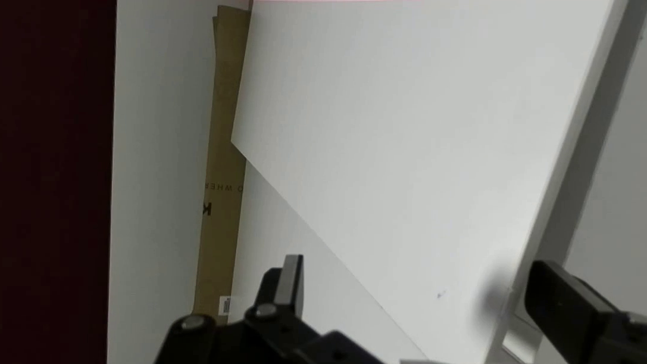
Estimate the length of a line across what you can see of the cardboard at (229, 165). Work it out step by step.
Physical size ≈ 8.0 cm
Opposite edges: (207, 164), (245, 166)
Size in the image = √((245 − 207)² + (166 − 164)²) = 38 px
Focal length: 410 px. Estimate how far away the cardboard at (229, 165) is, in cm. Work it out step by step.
Distance from the camera = focal length × physical size ÷ size in the image = 410 × 8.0 ÷ 38 = 86.3 cm
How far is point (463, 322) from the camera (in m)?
0.175
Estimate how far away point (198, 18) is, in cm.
111.2
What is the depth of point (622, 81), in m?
0.162
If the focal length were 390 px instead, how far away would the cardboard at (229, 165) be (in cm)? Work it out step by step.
Distance from the camera = focal length × physical size ÷ size in the image = 390 × 8.0 ÷ 38 = 82.1 cm
